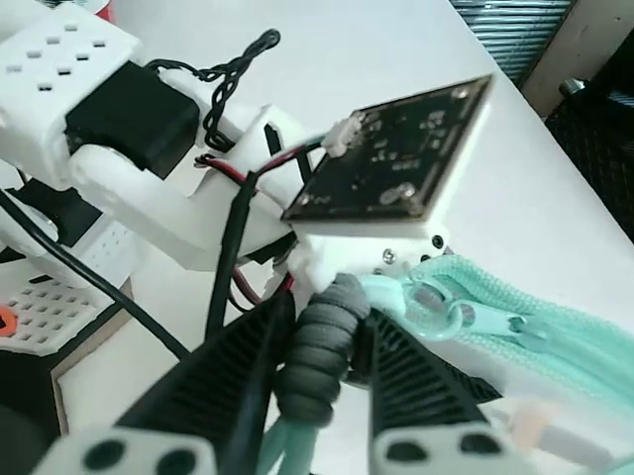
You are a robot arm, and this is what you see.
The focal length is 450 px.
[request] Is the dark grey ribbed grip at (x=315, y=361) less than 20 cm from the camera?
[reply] Yes
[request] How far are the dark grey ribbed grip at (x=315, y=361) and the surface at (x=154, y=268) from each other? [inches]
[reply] 12.7 in
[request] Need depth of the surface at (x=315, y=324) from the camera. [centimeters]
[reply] 12.4 cm
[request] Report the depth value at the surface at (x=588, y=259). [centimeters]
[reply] 46.0 cm
